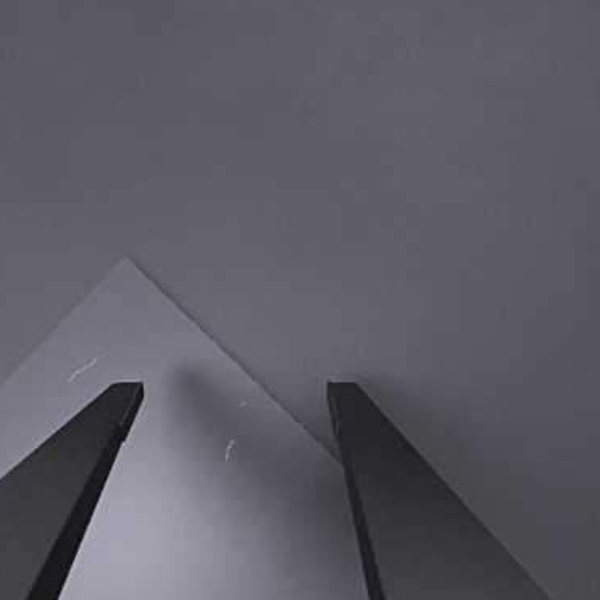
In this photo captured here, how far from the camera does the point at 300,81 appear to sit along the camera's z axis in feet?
0.581

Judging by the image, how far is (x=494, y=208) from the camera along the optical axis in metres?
0.155

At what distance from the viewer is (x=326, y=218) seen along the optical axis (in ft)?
0.528

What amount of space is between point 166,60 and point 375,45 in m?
0.090

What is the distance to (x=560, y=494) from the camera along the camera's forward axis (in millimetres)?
132

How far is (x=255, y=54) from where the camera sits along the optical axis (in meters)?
0.183

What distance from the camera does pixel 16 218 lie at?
0.577 ft

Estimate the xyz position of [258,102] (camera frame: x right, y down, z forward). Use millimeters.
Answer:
(-17, -81, 177)

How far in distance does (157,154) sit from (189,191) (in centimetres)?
2.4

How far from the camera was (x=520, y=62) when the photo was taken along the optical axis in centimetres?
16.8

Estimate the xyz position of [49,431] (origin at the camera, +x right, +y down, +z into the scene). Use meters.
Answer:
(-0.089, 0.046, 0.150)

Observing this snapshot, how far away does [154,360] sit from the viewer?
15.3cm

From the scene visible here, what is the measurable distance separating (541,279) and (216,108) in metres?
0.138

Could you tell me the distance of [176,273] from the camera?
6.37 inches

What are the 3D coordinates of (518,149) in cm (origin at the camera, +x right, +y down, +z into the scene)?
(7.8, -5.4, 16.0)
